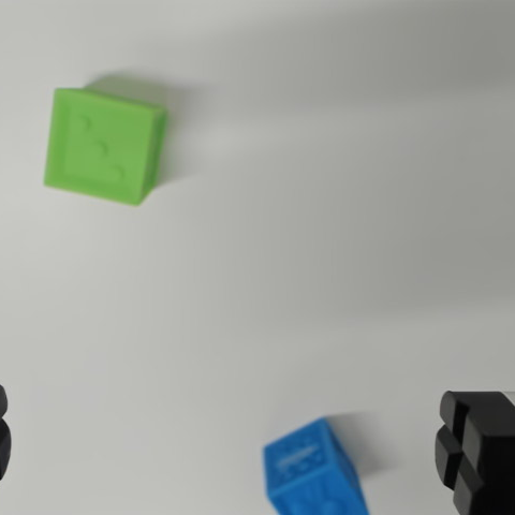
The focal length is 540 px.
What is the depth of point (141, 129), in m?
0.296
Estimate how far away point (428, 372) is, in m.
0.394
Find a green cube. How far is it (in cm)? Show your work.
Pixel: (105, 138)
Edge pixels: (92, 194), (114, 97)
Apparent span = sqrt((114 - 92)^2 + (194 - 97)^2) = 99 px
Actual span: about 5.5 cm
Distance = focal length * actual span / apparent span = 540 * 5.5 / 99 = 30.0 cm
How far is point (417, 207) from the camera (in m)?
0.360
